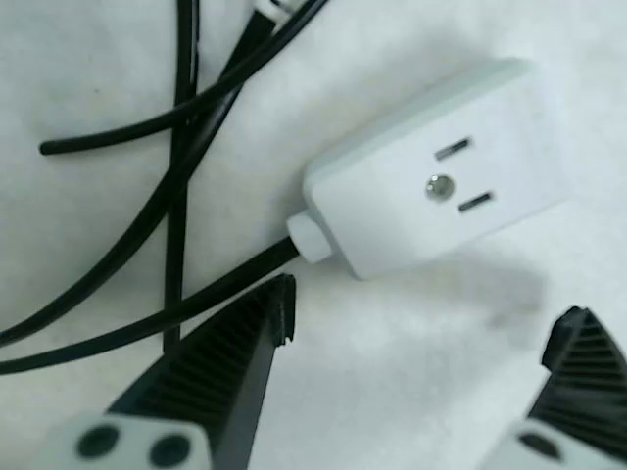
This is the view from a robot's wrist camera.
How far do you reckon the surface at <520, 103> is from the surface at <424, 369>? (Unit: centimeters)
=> 8.2 centimeters
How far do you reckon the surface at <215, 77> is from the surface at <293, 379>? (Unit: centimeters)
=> 8.9 centimeters
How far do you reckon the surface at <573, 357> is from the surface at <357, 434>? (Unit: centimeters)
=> 7.5 centimeters
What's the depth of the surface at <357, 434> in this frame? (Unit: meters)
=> 0.145 meters
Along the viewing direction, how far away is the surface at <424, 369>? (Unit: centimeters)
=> 13.3 centimeters
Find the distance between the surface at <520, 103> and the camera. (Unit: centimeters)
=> 8.6 centimeters
